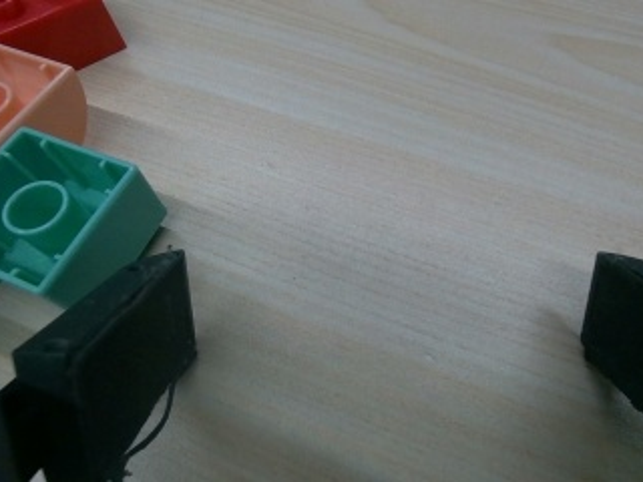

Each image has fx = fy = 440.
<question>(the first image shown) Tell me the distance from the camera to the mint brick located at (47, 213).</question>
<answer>10.1 centimetres</answer>
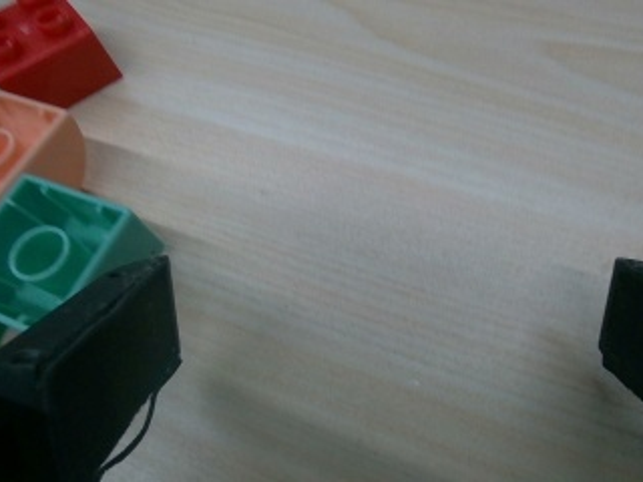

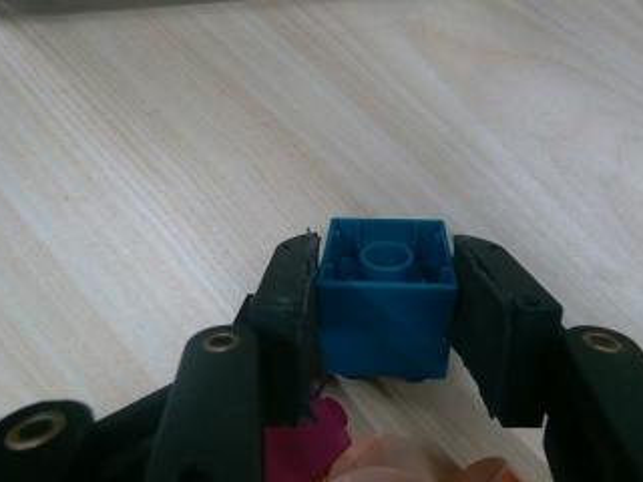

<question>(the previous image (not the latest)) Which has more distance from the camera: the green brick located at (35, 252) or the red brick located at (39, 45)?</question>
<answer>the red brick</answer>
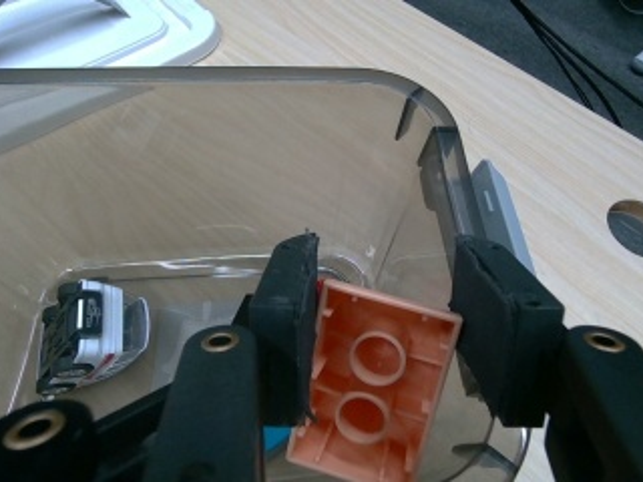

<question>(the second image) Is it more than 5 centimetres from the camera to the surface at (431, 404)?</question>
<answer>yes</answer>
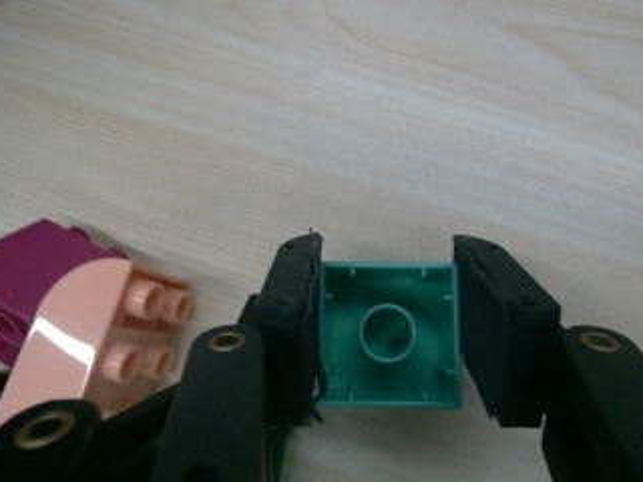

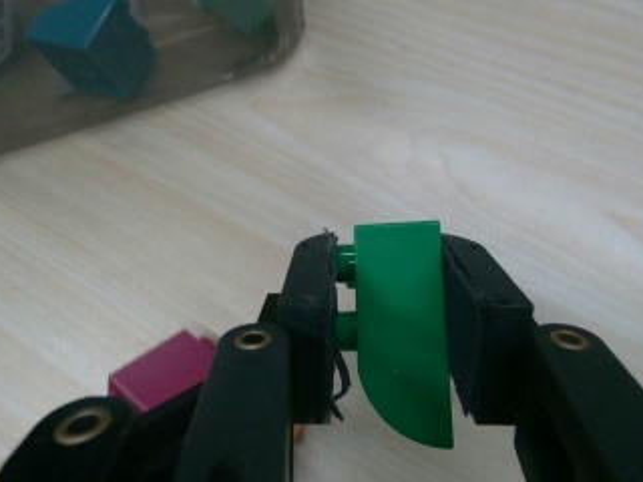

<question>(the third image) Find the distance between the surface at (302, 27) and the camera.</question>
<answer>14.8 centimetres</answer>
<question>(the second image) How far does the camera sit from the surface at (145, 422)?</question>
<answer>10.3 centimetres</answer>
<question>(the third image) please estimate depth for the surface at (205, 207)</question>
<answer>13.9 centimetres</answer>
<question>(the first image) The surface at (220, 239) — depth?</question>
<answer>11.4 centimetres</answer>
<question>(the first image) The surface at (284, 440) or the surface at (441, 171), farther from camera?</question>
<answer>the surface at (441, 171)</answer>
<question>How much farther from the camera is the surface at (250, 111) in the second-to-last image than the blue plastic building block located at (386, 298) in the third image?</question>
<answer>6.4 centimetres</answer>
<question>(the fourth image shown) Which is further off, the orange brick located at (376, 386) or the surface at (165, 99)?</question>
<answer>the surface at (165, 99)</answer>
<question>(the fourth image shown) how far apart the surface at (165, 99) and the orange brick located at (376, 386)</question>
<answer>15.3 centimetres</answer>
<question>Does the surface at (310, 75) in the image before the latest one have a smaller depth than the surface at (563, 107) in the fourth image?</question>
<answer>yes</answer>
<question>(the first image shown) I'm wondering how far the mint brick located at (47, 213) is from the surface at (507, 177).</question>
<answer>11.4 centimetres</answer>
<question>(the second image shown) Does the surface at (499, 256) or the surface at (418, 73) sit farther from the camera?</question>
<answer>the surface at (418, 73)</answer>
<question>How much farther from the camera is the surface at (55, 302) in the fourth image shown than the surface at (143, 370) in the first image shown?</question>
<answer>19.7 centimetres</answer>
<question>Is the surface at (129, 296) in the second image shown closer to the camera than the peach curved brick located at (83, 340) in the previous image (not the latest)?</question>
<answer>yes</answer>
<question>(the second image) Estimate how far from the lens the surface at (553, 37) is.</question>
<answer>14.3 centimetres</answer>
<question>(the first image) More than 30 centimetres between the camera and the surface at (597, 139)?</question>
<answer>no</answer>
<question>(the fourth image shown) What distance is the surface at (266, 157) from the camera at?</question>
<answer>21.8 centimetres</answer>
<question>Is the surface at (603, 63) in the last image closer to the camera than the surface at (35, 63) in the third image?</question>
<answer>no</answer>
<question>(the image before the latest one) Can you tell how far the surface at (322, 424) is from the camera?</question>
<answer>12.2 centimetres</answer>
